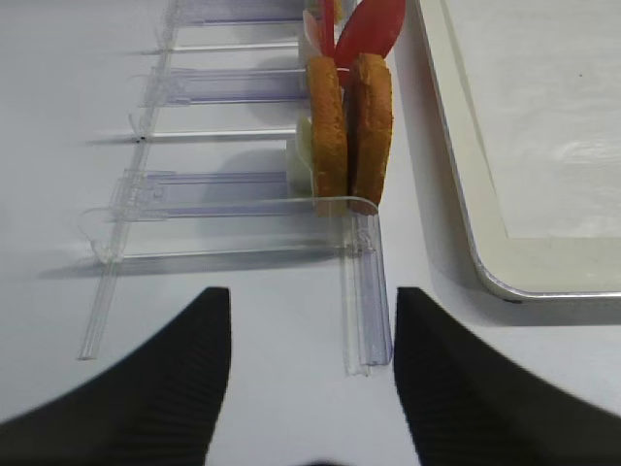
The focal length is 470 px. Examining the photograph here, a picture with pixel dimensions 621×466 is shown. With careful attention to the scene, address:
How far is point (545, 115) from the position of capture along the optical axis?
1.229 feet

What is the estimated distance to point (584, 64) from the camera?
405 mm

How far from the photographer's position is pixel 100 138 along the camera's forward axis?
0.383m

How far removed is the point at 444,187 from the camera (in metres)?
0.343

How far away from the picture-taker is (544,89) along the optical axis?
0.390 m

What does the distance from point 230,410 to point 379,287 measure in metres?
0.114

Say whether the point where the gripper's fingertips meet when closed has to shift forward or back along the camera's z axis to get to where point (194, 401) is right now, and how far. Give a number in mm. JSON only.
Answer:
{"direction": "back", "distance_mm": 32}

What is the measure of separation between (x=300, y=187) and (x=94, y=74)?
0.229m

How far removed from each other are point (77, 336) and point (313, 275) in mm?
149

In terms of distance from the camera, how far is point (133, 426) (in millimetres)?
60

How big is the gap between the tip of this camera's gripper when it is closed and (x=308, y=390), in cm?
16.4

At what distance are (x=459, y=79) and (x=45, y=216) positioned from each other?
13.36 inches

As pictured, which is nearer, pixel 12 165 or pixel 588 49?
pixel 12 165

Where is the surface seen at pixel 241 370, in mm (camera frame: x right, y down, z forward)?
(-41, 92, 276)

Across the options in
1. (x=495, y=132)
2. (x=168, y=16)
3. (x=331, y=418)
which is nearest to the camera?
(x=331, y=418)

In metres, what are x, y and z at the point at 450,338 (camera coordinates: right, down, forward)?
(0.026, 0.024, 0.090)

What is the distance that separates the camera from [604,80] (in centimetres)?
39.3

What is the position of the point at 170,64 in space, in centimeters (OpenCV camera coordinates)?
(-12.7, -13.2, 43.0)

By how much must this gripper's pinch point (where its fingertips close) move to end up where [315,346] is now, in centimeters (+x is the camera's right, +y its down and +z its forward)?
(0.1, 5.2, 16.1)

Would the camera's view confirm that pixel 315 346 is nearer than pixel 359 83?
No

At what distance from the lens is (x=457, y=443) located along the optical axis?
3.02 inches

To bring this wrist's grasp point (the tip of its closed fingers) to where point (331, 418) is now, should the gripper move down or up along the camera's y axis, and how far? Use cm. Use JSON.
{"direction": "down", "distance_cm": 8.5}

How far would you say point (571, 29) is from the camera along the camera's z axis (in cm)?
43.1

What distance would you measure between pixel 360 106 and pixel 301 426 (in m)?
0.176

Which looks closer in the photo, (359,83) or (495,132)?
(359,83)

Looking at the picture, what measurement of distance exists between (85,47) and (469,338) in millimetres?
467

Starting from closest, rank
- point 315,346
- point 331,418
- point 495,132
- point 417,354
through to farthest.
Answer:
1. point 417,354
2. point 331,418
3. point 315,346
4. point 495,132
